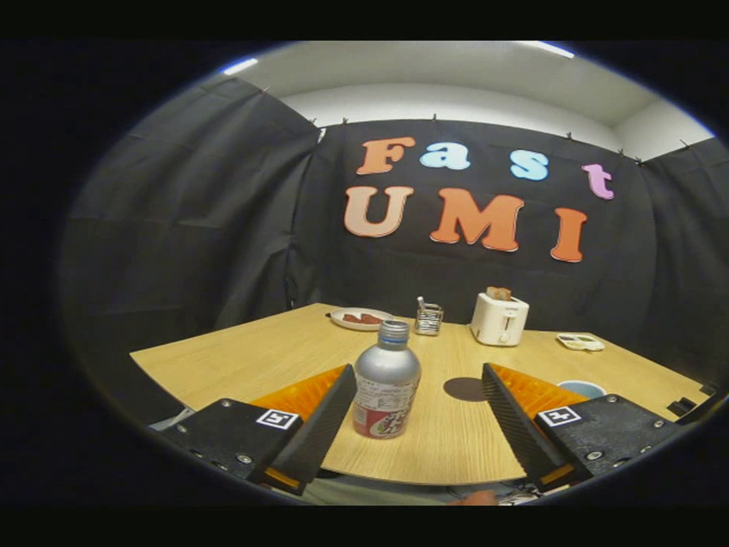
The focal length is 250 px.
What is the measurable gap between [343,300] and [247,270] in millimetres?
462

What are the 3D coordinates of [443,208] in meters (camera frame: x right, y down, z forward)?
(0.303, -0.301, 0.924)

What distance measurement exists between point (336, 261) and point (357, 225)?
0.687 feet

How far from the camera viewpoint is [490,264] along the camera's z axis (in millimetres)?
847

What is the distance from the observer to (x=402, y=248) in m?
0.998

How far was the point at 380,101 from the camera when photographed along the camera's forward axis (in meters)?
1.094

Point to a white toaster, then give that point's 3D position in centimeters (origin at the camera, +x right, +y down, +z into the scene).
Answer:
(499,319), at (34.7, 13.7, 56.8)

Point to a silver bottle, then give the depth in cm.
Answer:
[386, 382], 21.5 cm

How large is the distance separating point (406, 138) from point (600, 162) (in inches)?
35.83

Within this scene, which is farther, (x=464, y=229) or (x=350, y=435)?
(x=464, y=229)

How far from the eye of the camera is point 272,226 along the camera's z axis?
42.27 inches

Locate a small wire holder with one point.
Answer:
(429, 319)

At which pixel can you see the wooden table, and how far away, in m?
(259, 350), 0.469 m

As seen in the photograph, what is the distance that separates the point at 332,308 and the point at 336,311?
16.3 cm

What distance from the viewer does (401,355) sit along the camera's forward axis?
0.227 meters

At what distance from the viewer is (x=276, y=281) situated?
44.03 inches

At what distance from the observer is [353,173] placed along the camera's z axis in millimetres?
1100

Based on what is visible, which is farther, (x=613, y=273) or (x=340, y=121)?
(x=340, y=121)

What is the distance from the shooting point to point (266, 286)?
108.6 centimetres

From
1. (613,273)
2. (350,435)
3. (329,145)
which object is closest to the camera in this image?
(350,435)

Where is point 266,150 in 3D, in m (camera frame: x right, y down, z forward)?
(-0.475, -0.640, 0.946)

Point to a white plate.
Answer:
(360, 319)

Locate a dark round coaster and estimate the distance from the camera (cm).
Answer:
[465,388], 36.5 cm
